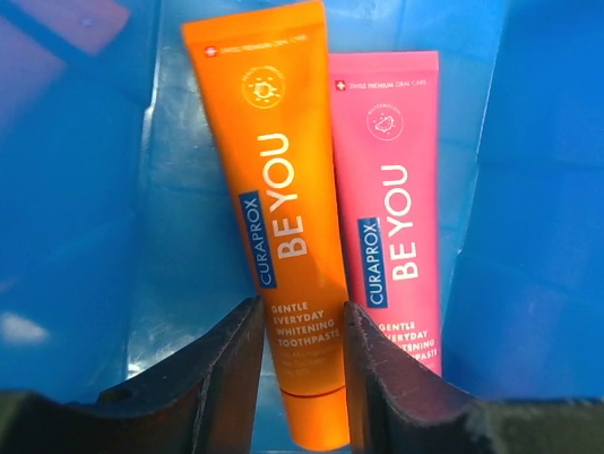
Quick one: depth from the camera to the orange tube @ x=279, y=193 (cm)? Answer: 14.0 cm
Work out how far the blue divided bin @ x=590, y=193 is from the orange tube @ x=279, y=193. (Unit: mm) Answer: 91 mm
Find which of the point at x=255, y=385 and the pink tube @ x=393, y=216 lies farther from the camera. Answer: The pink tube @ x=393, y=216
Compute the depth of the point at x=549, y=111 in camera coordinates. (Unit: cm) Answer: 14.1 cm
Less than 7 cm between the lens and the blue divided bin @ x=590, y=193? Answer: No
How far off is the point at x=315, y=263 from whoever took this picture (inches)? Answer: 5.6 in
